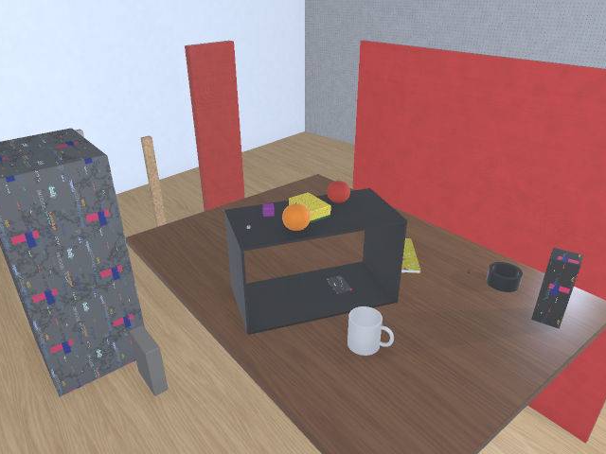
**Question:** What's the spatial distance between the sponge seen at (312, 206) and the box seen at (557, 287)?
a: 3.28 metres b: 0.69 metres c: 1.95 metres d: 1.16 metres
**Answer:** b

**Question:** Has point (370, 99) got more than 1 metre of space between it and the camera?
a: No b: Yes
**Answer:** b

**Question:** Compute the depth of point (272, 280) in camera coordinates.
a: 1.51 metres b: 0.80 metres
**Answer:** a

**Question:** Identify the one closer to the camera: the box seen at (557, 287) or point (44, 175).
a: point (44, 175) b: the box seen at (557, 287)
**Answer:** b

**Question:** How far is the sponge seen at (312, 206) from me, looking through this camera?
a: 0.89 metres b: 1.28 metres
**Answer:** b

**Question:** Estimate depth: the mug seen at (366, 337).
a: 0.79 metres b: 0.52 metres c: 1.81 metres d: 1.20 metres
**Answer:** d

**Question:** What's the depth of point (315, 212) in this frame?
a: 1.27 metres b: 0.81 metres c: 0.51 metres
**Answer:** a

